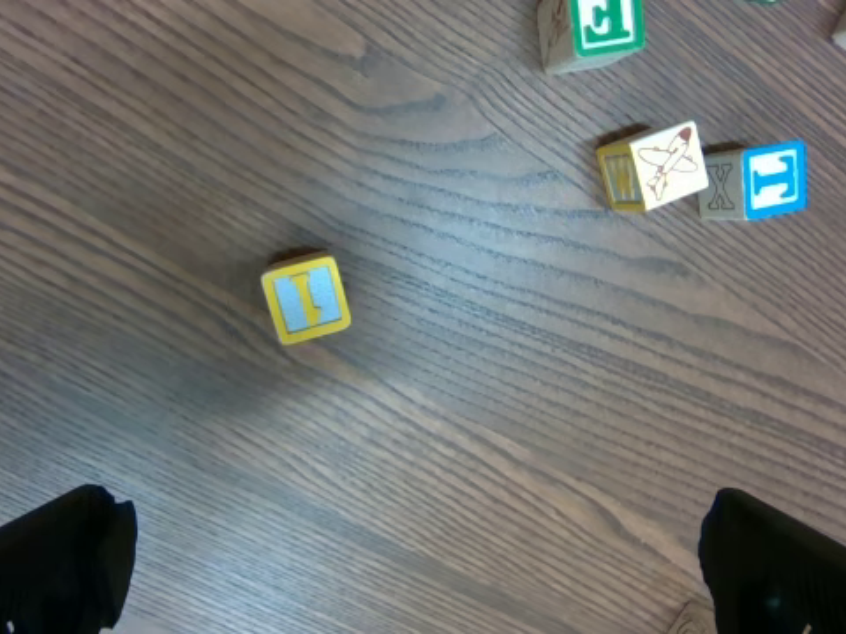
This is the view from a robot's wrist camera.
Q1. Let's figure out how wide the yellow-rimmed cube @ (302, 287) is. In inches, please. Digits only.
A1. 1.2

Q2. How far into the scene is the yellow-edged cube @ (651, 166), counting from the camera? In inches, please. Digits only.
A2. 9.3

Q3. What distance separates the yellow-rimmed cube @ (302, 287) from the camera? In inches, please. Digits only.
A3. 8.8

